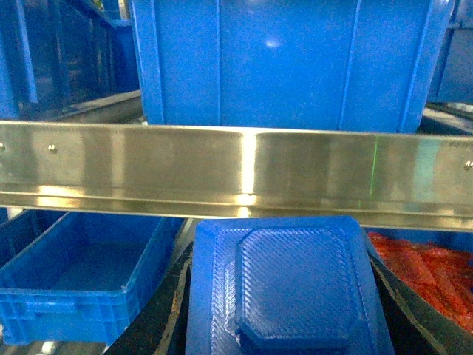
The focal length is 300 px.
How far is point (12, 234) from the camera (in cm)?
85.7
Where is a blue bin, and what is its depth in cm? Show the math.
Position in the image: (281, 286)
Endpoints: (191, 285), (375, 285)
Span in pixels = 375 - 191 = 184 px
Actual span: about 4.3 cm
Distance = focal length * actual span / span in pixels = 300 * 4.3 / 184 = 7.0 cm
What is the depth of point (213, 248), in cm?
7.3
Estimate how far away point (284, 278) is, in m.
0.068
